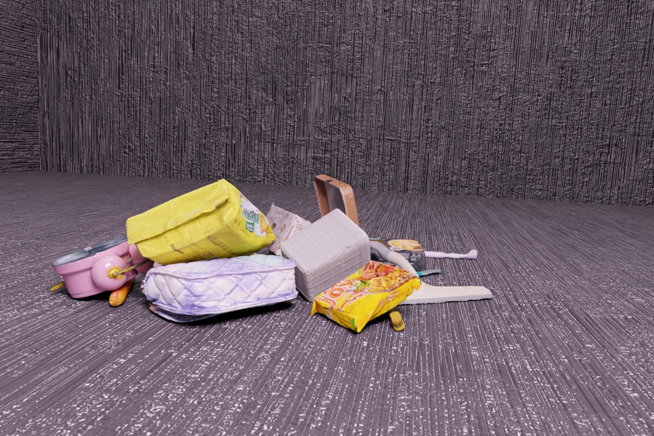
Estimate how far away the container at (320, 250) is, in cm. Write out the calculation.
Edge pixels: (296, 286), (368, 235)
True size ≈ 13.7 cm
Size in the image = sqrt((368 - 296)^2 + (286 - 235)^2) = 88 px
Focal length ≈ 560 px
Distance from the camera = focal length * true size / size in the image = 560 * 13.7 / 88 = 87.2 cm
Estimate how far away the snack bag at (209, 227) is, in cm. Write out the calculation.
Edge pixels: (140, 254), (257, 208)
True size ≈ 18.8 cm
Size in the image = sqrt((257 - 140)^2 + (254 - 208)^2) = 126 px
Distance from the camera = focal length * true size / size in the image = 560 * 18.8 / 126 = 83.6 cm
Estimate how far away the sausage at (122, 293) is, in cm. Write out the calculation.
Edge pixels: (130, 280), (116, 306)
True size ≈ 4.5 cm
Size in the image = sqrt((130 - 116)^2 + (306 - 280)^2) = 30 px
Distance from the camera = focal length * true size / size in the image = 560 * 4.5 / 30 = 84.0 cm
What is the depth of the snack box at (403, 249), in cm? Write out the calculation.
Edge pixels: (375, 238), (424, 270)
True size ≈ 11.9 cm
Size in the image = sqrt((424 - 375)^2 + (270 - 238)^2) = 59 px
Distance from the camera = focal length * true size / size in the image = 560 * 11.9 / 59 = 112.9 cm
